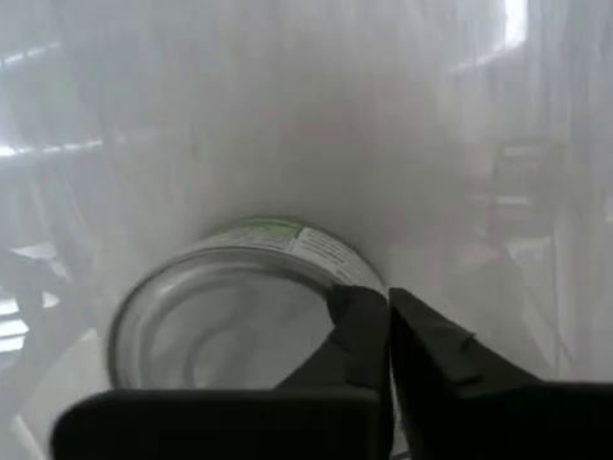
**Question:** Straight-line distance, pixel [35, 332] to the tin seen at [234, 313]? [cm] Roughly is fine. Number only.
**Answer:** 10

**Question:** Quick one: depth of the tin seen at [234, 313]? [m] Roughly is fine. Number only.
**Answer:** 0.11

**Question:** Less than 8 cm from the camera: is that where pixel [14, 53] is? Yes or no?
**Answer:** no

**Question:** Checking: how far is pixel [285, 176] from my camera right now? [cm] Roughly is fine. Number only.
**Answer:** 13

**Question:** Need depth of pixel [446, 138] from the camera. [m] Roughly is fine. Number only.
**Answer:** 0.12

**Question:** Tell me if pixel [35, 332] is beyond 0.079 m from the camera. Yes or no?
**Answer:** yes

